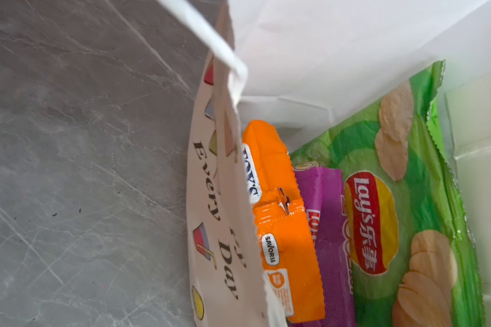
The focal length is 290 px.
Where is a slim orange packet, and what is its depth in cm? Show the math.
Position in the image: (289, 258)
Edges: (258, 120), (303, 321)
Apparent size = sqrt((303 - 258)**2 + (321 - 120)**2) = 206 px
Actual size ~ 13.4 cm
Depth = focal length * actual size / apparent size = 290 * 13.4 / 206 = 18.9 cm
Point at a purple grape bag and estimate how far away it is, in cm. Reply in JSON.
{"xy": [321, 181], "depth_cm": 24.3}
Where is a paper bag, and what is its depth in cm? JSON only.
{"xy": [347, 10], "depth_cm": 13.1}
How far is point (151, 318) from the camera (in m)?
0.293
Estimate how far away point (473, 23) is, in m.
0.156
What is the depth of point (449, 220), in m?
0.181
